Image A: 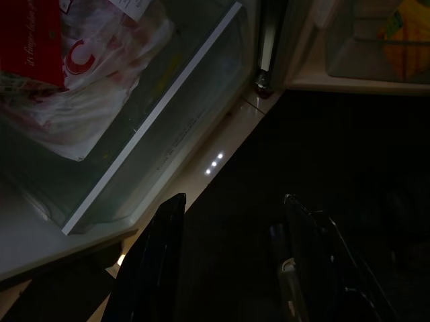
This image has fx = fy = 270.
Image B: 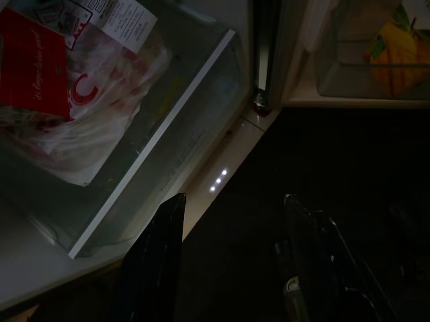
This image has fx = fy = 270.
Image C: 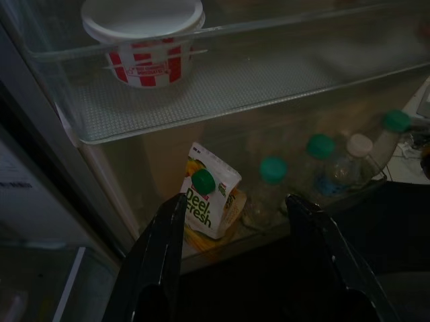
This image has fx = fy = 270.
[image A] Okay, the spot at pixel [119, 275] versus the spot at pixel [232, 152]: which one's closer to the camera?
spot at pixel [119, 275]
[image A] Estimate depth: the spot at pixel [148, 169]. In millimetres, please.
576
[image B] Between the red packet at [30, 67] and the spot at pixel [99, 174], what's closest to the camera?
red packet at [30, 67]
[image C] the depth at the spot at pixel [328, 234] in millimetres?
80
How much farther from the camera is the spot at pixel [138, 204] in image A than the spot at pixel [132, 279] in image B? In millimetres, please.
619
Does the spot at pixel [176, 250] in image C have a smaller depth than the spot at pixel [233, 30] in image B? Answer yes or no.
yes
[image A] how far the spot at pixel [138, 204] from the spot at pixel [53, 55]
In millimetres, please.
427
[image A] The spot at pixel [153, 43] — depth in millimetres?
425
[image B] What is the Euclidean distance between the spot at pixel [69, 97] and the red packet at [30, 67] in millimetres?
55
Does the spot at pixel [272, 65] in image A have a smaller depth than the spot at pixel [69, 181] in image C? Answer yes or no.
no
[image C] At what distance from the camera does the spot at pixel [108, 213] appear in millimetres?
372
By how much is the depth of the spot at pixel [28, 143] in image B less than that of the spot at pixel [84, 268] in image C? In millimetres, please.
175
